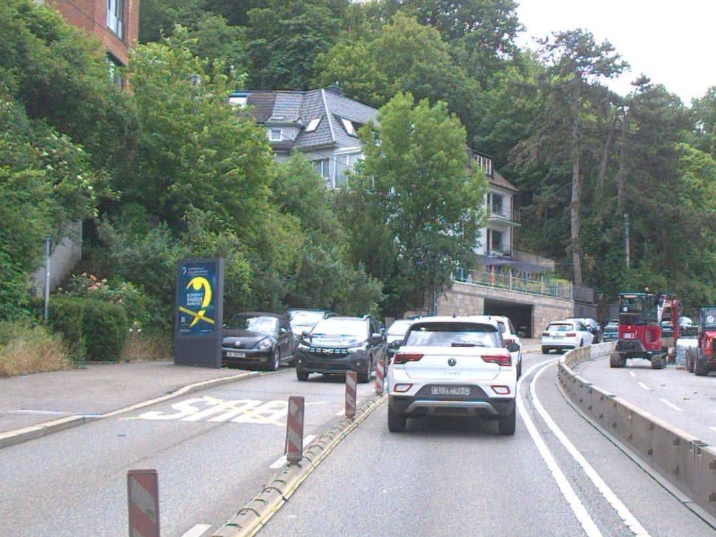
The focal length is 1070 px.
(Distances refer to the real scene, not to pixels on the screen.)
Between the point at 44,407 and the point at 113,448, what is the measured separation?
14.1 feet

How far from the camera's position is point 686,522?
26.7 ft

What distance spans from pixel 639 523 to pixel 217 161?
27.1m

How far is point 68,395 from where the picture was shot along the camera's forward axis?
18.3 m

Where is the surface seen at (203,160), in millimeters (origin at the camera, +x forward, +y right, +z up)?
(32472, -4528, 3030)

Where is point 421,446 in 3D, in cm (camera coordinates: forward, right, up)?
(1318, 79, -210)

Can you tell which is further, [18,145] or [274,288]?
[274,288]

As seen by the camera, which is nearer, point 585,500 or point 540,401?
point 585,500

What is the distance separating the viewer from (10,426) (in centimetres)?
1335

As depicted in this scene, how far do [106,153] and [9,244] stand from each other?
26.5ft

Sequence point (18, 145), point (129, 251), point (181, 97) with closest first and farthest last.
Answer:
point (18, 145), point (129, 251), point (181, 97)

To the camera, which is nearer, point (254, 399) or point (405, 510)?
point (405, 510)

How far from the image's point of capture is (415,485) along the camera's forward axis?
9976 millimetres

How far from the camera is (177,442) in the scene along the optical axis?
13.0m

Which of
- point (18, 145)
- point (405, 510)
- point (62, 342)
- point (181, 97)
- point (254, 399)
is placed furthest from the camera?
point (181, 97)

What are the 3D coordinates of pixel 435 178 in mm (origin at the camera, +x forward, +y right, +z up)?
(56722, 4099, 4536)

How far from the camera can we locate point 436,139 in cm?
5825

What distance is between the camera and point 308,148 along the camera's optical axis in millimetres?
75505

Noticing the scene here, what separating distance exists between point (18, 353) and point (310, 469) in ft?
40.6

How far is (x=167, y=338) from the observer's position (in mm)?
30266

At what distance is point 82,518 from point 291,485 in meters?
1.96

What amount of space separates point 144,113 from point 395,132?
85.0ft

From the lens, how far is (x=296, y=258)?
42382mm
